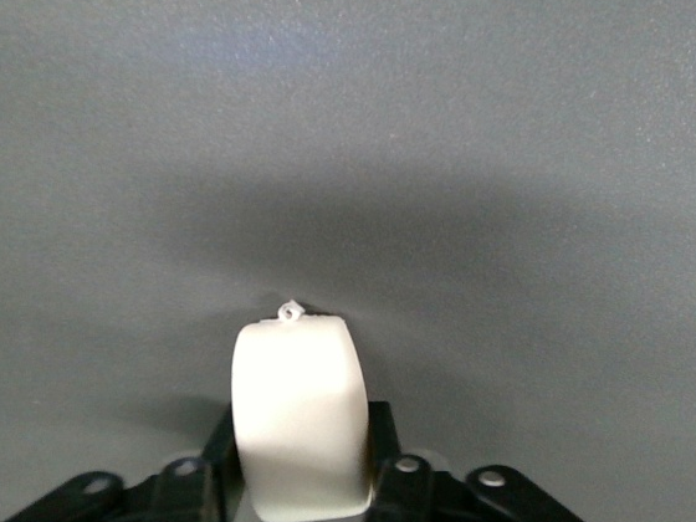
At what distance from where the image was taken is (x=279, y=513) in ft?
0.442

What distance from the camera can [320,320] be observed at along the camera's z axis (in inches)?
5.78

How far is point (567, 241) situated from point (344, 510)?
0.104m

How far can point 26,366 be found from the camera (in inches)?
6.17

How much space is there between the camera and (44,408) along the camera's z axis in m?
0.162

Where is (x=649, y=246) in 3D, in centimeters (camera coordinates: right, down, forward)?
(9.4, -0.4, 15.0)

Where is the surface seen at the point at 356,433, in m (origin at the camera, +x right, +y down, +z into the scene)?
(0.002, 0.048, 0.134)

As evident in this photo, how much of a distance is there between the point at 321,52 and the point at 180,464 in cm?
11.3

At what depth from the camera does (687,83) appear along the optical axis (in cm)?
13.5

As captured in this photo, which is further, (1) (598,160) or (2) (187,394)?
(2) (187,394)

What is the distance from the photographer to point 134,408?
0.163 metres

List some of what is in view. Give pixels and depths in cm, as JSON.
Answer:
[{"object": "bun", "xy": [298, 418], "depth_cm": 13.0}]

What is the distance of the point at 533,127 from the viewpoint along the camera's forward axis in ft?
0.451

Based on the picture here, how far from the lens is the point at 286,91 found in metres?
0.132

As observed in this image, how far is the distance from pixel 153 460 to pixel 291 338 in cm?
7.9

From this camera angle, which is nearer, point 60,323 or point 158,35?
point 158,35

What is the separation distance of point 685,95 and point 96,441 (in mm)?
217
